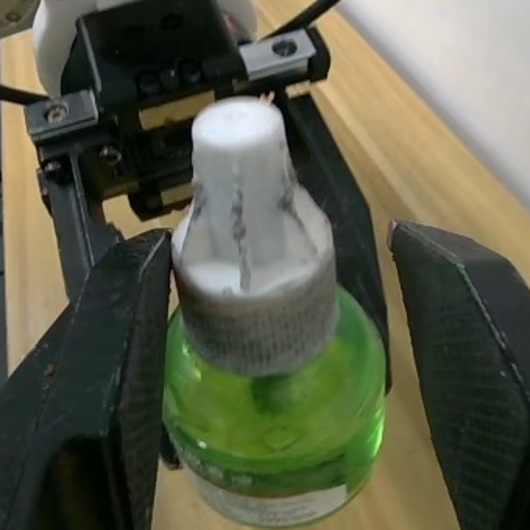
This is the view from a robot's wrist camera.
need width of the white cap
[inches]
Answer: 0.9 inches
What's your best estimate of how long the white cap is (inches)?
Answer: 1.7 inches
